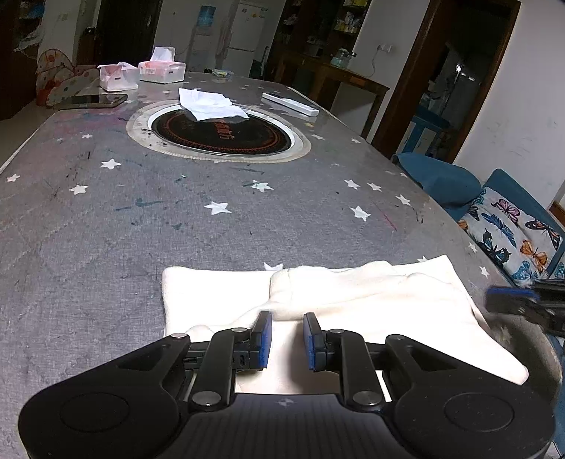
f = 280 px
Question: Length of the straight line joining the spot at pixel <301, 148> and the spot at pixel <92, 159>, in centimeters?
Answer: I'd say 32cm.

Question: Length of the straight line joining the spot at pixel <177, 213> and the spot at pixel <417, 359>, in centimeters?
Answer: I'd say 22cm.

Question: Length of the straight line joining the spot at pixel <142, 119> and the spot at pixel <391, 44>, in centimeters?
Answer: I'd say 266cm.

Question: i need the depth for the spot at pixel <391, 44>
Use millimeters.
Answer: Estimated at 2073mm.

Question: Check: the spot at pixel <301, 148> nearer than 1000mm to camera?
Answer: yes

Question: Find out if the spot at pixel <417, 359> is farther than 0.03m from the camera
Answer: yes

